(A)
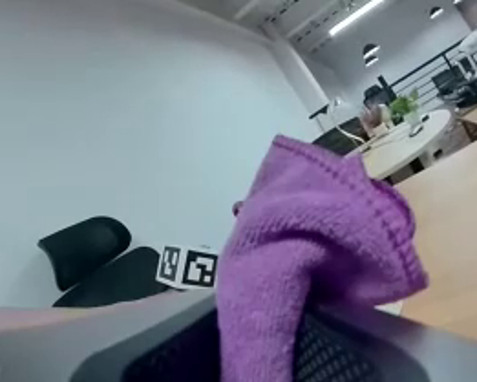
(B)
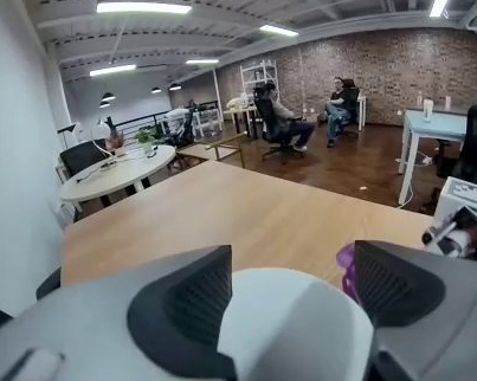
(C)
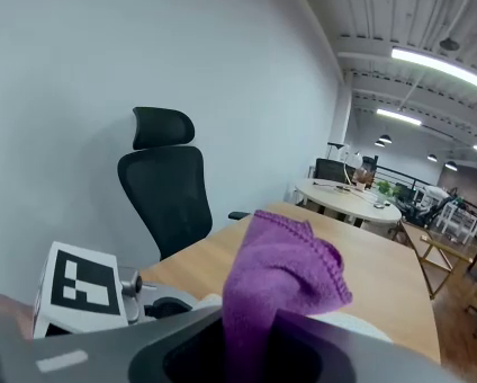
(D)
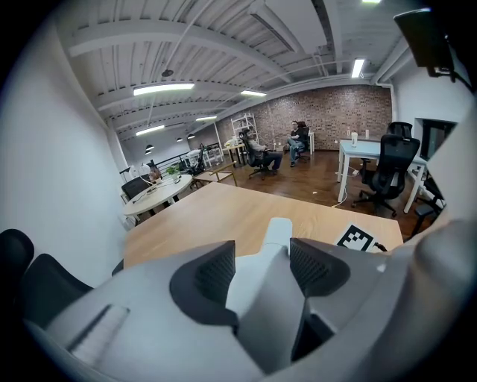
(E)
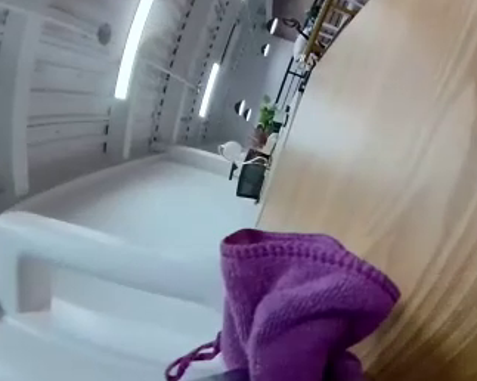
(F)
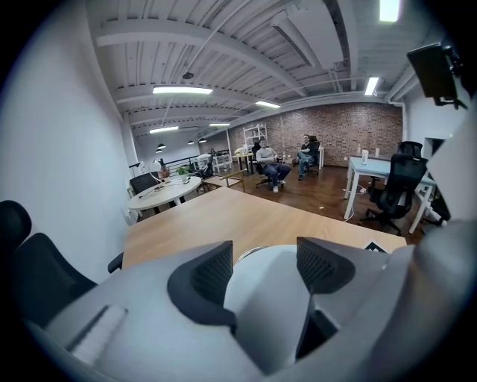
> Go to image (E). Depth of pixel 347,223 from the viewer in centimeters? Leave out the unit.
14.9
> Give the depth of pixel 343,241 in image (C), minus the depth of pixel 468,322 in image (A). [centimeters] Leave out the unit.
33.4
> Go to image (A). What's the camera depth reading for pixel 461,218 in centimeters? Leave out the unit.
49.9
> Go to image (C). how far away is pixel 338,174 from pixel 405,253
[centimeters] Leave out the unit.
133.4
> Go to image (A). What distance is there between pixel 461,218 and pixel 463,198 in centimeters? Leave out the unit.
8.6
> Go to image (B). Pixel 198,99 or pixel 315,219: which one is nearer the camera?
pixel 315,219
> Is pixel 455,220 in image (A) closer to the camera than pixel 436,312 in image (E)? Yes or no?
no
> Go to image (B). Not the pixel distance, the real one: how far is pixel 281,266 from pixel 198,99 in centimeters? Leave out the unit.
531.9
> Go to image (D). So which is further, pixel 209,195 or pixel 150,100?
pixel 150,100
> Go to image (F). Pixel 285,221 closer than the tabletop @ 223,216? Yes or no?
yes
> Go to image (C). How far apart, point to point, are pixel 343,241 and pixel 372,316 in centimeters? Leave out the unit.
37.0
